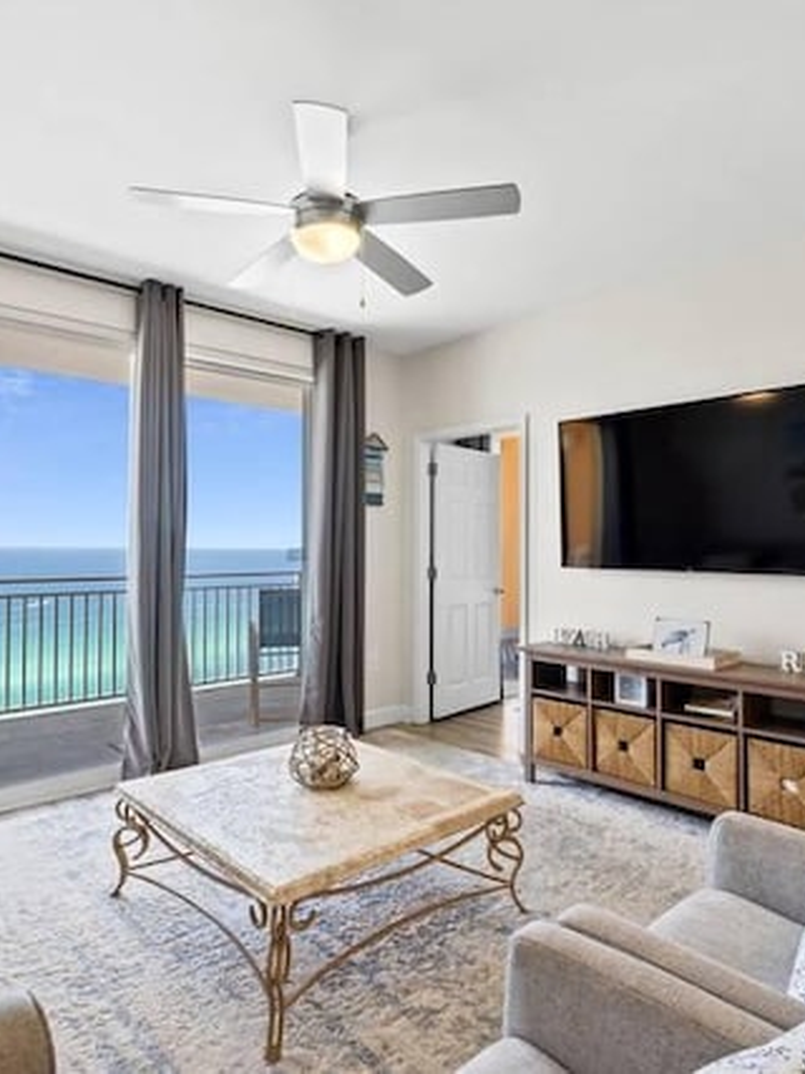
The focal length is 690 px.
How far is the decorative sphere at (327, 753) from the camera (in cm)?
230.7
